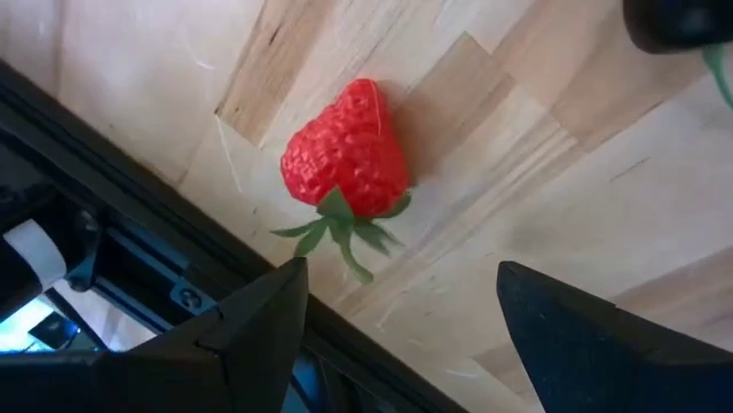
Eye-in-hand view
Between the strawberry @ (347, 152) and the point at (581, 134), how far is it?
6 centimeters.
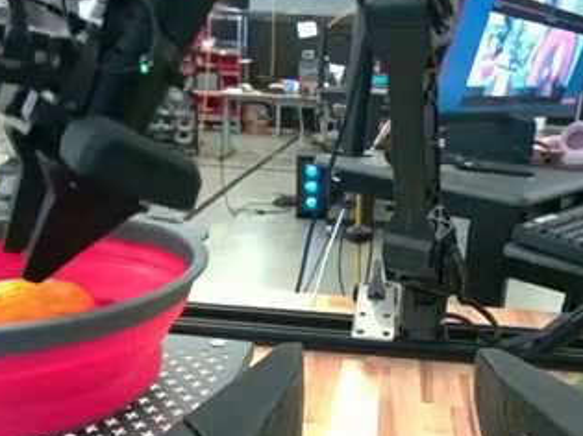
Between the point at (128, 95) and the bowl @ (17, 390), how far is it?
16 centimeters.
